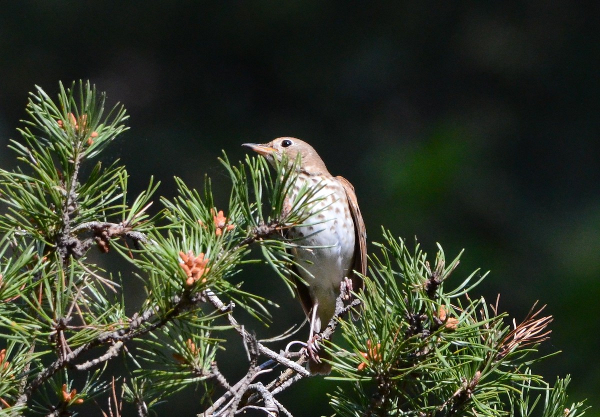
Give your best guess for how wide the hermit thrush located at (x=322, y=238) is. Roughly is fine. Answer: 5 cm
Along the viewing direction, how far away is the hermit thrush located at (x=322, y=238)? Roughly is fine. Answer: 66 cm
